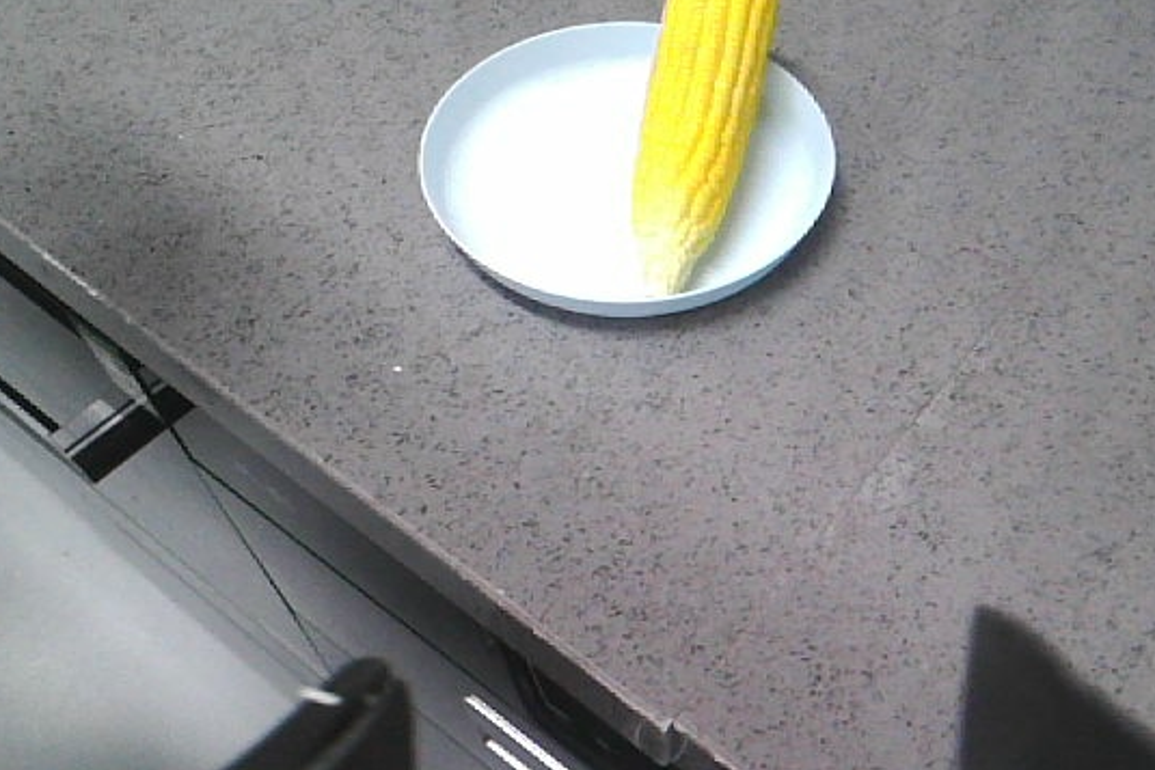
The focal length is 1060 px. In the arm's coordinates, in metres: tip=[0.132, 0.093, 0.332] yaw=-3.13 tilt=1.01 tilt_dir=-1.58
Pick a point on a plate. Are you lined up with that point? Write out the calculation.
Plate: pixel (530, 147)
Spot straight below the gripper: below the picture
Error right in the picture: about -0.066 m
Error up in the picture: about 0.363 m
Picture right, in the arm's axes = (cos(yaw), sin(yaw)) = (cos(-3.13), sin(-3.13)) = (-1.000, -0.012)
Picture up, in the arm's axes = (-sin(yaw), cos(yaw)) = (0.012, -1.000)
Move = error right * picture right + error up * picture up = -0.066 * (-1.000, -0.012) + 0.363 * (0.012, -1.000) = (0.070, -0.362) m
Target = tip + move = (0.132, 0.093) + (0.070, -0.362) = (0.202, -0.269) m
Distance to move = sqrt(0.070^2 + (-0.362)^2) = 0.369 m
Lined up (within 0.02 m)? 0.369 >= 0.02, so no
